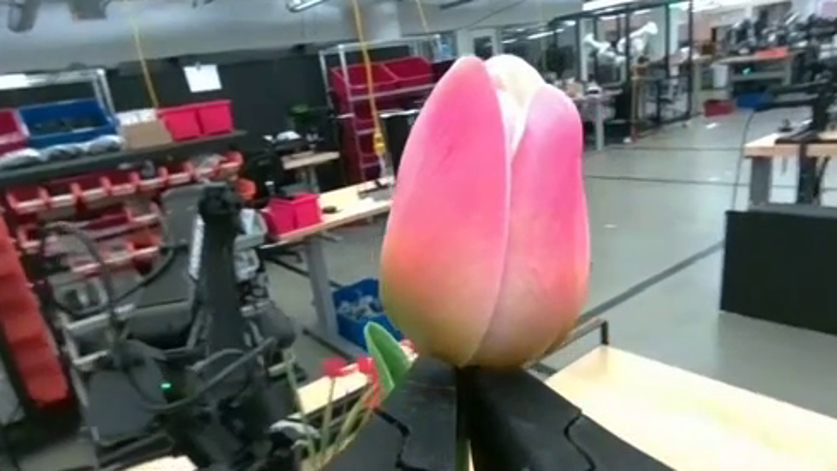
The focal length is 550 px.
Tip to tip, the pink tulip @ <486, 249> measures about 0.049 metres.
The pink tulip @ <486, 249> is roughly 0.032 metres across.
From where the picture was taken, the pink tulip @ <486, 249> is about 0.084 metres away.
